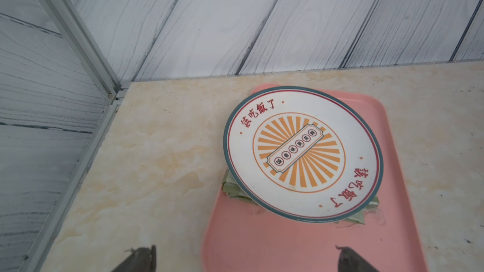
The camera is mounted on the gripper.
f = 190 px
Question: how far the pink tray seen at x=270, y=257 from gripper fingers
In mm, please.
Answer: 127

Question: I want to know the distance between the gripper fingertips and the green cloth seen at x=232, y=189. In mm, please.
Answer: 133

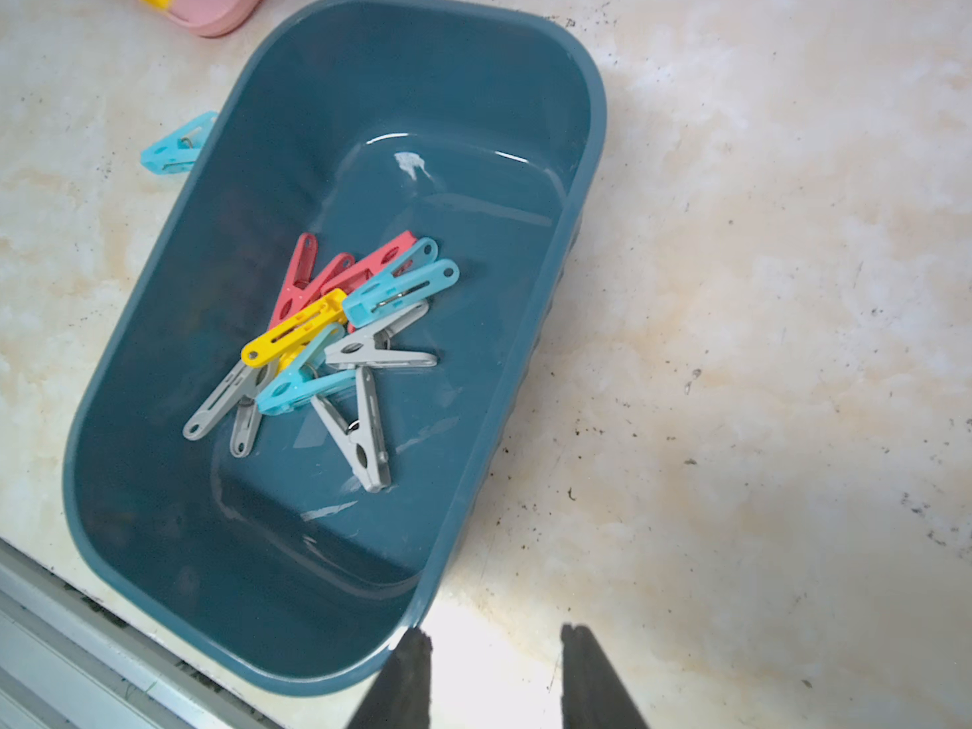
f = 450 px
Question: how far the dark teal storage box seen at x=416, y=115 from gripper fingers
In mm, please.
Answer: 238

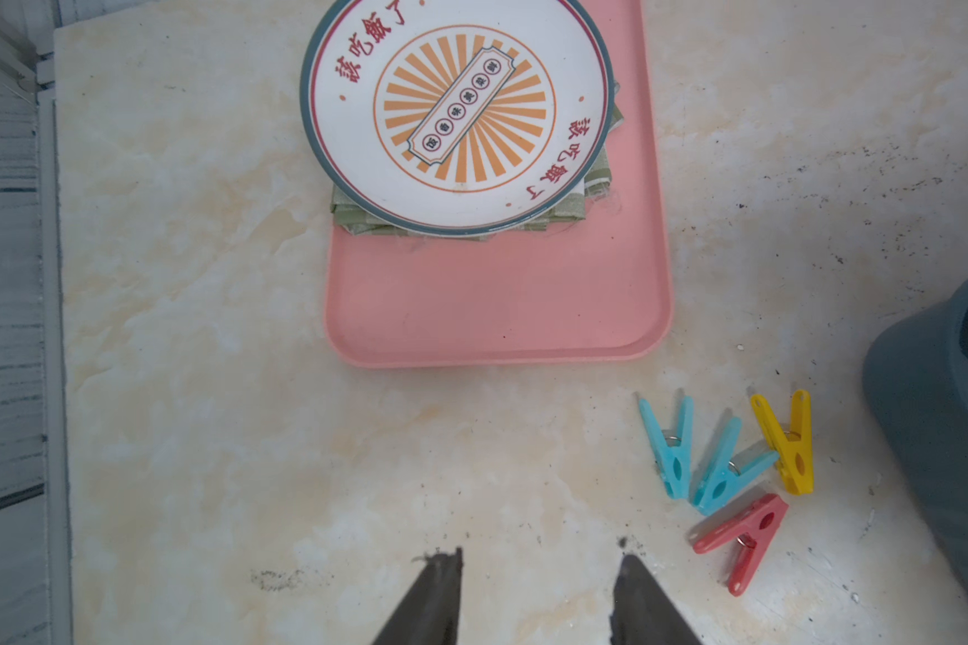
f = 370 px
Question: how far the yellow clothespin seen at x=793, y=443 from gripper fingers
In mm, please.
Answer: 190

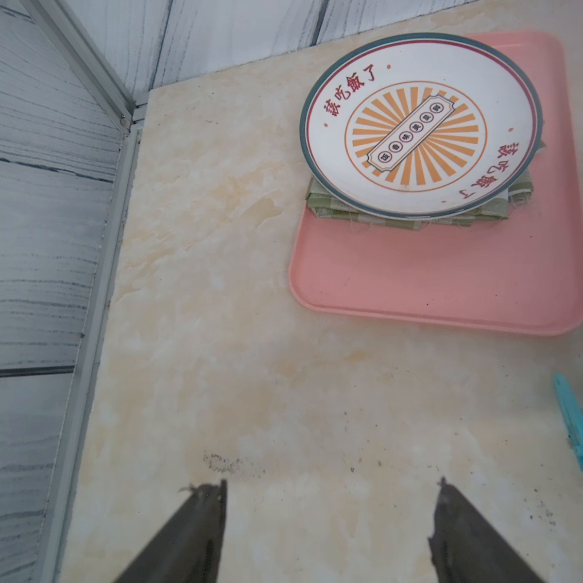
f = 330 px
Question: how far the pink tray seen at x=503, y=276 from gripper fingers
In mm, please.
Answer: 217

